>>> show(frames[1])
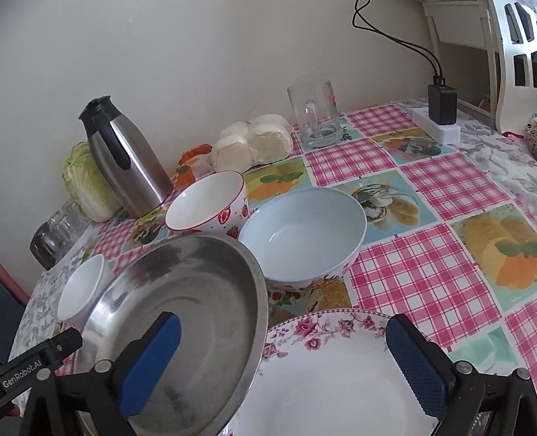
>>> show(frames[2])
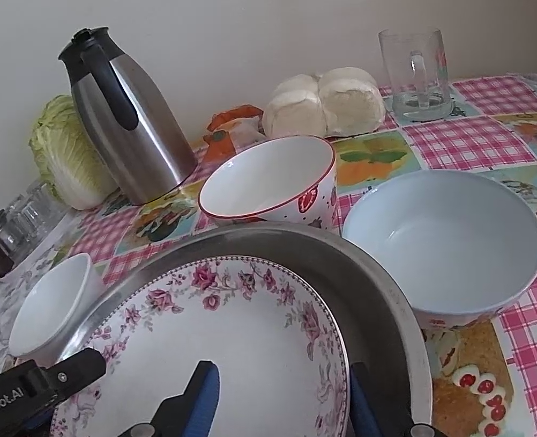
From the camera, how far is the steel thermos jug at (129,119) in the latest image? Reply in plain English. From where the picture was taken, the steel thermos jug at (129,119) in the latest image is about 36.1 centimetres away.
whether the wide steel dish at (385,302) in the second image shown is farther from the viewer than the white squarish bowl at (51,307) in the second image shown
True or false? False.
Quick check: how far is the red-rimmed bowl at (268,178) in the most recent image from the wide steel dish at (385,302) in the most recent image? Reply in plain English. The estimated distance from the wide steel dish at (385,302) in the most recent image to the red-rimmed bowl at (268,178) in the most recent image is 19.7 centimetres.
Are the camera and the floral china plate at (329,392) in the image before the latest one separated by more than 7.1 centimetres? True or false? True.
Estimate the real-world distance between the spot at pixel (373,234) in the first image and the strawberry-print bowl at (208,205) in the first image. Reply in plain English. The distance separating the spot at pixel (373,234) in the first image and the strawberry-print bowl at (208,205) in the first image is roughly 22.4 centimetres.
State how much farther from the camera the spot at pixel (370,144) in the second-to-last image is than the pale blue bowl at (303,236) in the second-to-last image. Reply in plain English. Behind the pale blue bowl at (303,236) in the second-to-last image, at a greater camera distance, sits the spot at pixel (370,144) in the second-to-last image, by 14.1 centimetres.
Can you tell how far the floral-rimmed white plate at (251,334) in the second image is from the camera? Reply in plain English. From the lens, the floral-rimmed white plate at (251,334) in the second image is about 17.0 centimetres away.
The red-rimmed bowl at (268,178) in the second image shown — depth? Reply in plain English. Looking through the camera, the red-rimmed bowl at (268,178) in the second image shown is about 30.5 centimetres away.
